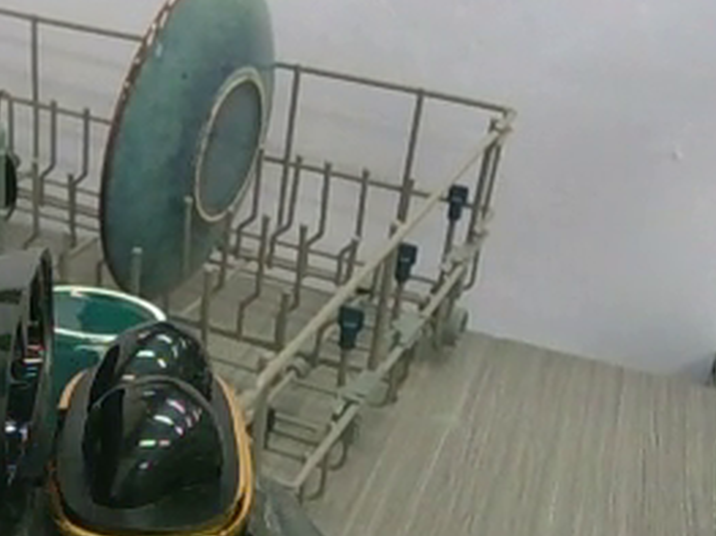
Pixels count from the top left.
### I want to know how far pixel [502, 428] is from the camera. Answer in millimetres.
667 millimetres

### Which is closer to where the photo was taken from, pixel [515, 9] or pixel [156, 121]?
pixel [156, 121]

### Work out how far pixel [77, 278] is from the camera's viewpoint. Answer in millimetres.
768 millimetres

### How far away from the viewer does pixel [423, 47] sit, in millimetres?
762 millimetres

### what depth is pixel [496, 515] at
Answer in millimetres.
587 millimetres

